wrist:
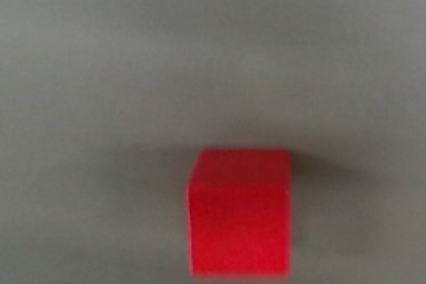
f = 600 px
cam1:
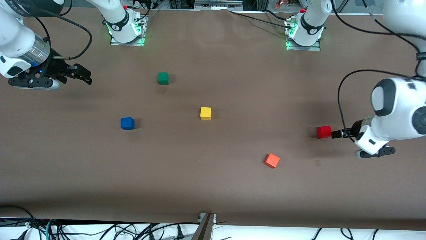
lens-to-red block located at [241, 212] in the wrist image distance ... 28.3 centimeters.
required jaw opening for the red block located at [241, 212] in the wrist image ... 5.0 centimeters.
